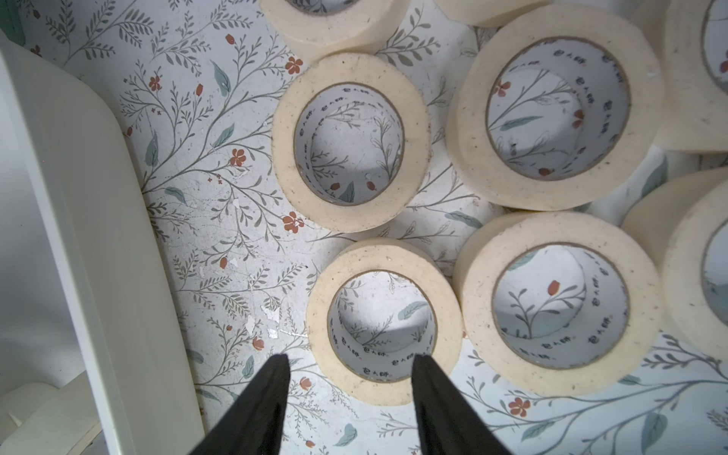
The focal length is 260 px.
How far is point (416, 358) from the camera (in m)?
0.092
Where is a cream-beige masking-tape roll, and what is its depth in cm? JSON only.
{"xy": [382, 313], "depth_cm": 22.8}
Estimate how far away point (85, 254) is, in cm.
17.3
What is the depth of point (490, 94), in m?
0.166
